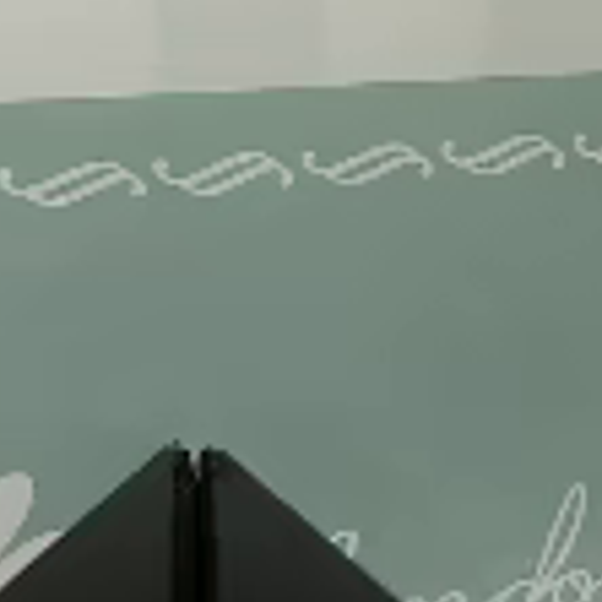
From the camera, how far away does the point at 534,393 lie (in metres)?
0.345

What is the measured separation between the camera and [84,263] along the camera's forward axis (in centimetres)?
29.8

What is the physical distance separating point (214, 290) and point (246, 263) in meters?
0.010

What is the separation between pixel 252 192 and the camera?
1.011 feet

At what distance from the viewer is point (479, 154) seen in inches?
12.82

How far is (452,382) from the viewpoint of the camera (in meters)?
0.336

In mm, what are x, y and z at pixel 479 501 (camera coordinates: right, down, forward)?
(47, 53, 347)

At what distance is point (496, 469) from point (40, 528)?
0.393 feet

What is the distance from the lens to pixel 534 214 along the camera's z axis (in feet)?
1.096

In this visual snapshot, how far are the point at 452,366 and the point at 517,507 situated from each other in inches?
1.79

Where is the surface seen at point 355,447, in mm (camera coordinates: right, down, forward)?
(14, 37, 331)

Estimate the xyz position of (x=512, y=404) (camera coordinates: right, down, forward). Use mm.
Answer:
(55, 27, 344)

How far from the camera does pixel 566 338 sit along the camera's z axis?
345mm

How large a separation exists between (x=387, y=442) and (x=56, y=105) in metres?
0.119

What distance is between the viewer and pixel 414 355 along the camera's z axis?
0.331 meters

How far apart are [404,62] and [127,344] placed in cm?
9.4

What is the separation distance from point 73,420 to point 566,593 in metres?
0.148

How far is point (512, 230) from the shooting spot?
13.11 inches
